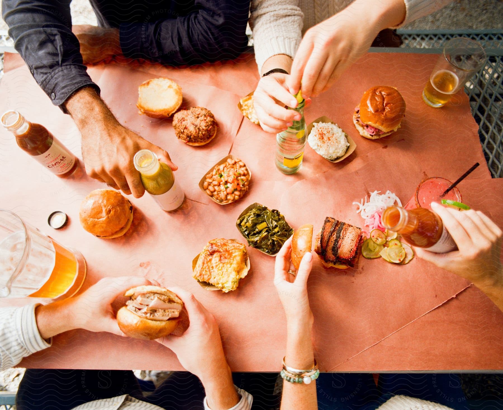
- the hamburger bun at 150,315 to the glass of beer at 453,70 straight line (cm): 71.5
- measured depth of the bottle with orange liquid at 419,228 (cm): 49.8
- approx. length of the glass of beer at 453,70 (cm): 15.4
